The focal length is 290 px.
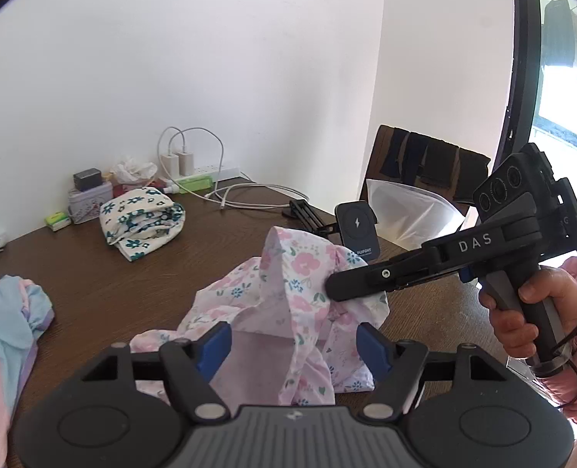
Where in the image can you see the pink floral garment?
(291,301)

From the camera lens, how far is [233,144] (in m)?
0.798

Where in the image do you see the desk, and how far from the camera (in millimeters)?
(218, 235), 485 millimeters

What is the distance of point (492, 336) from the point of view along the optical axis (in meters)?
0.304

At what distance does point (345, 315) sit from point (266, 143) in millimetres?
785

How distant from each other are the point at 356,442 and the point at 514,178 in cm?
21.4

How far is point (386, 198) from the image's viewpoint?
0.797 meters

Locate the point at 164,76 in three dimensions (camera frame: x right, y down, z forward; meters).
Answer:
(-0.298, -0.389, 0.571)

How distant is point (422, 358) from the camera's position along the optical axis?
0.081 metres

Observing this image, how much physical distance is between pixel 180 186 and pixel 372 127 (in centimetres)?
94.8

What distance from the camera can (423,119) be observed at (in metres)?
1.065

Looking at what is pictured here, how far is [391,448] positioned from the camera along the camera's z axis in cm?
4.1

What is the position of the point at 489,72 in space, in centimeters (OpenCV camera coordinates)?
(78.6, -67.3, 79.4)

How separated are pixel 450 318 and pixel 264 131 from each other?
2.423ft

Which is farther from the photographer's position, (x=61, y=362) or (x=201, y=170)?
(x=201, y=170)

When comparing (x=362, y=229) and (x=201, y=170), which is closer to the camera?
(x=362, y=229)

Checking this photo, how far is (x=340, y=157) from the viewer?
1.169 meters

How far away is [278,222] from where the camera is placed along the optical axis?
0.550m

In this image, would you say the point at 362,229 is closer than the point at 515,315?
No
